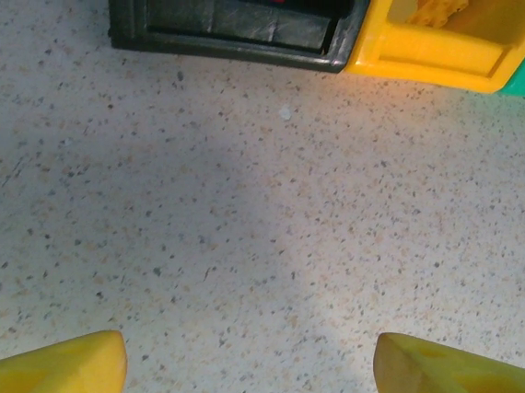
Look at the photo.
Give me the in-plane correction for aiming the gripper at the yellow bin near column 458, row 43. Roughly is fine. 5 inches right and 3 inches up
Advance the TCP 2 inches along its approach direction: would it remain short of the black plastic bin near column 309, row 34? Yes
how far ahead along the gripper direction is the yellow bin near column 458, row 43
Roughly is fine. About 6 inches
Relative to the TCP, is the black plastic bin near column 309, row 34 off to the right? Yes
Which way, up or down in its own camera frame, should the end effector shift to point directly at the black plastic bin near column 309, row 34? Up
